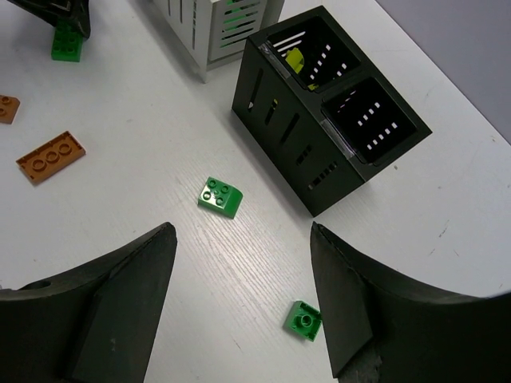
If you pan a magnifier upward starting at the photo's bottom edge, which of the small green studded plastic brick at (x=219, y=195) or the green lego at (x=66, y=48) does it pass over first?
the small green studded plastic brick
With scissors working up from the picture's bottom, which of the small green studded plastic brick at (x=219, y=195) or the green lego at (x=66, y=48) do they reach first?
the small green studded plastic brick
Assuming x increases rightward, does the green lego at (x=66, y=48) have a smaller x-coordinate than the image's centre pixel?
yes
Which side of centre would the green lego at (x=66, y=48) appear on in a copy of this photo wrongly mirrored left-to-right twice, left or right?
left
